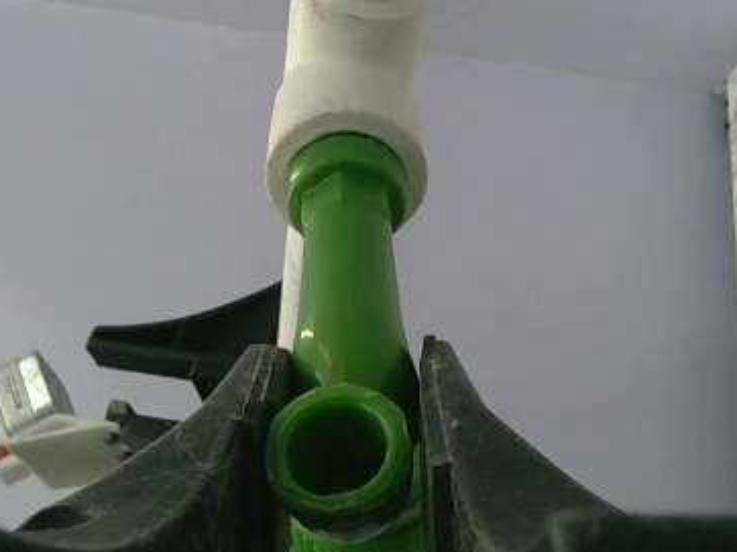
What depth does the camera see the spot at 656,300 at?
approximately 32.3 inches
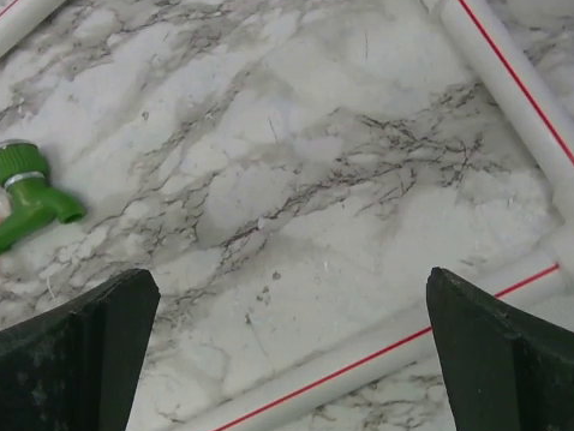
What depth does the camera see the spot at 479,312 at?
approximately 4.0 inches
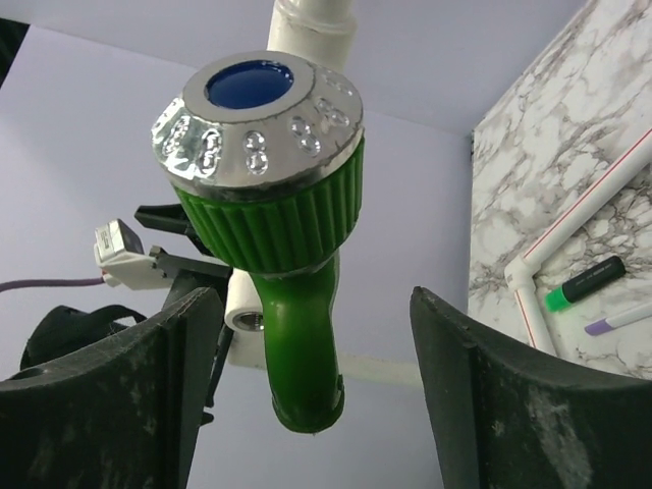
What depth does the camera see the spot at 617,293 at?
approximately 16.7 inches
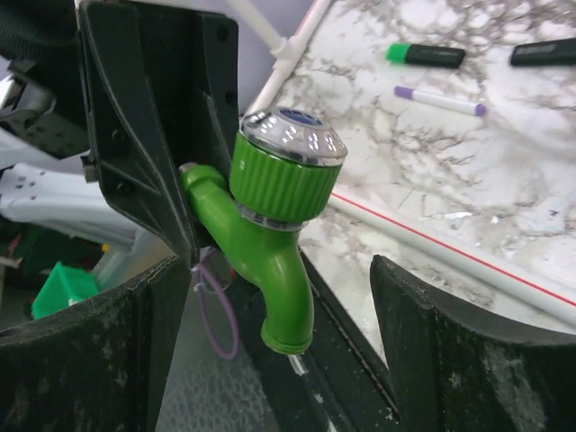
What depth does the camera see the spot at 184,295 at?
approximately 5.7 inches
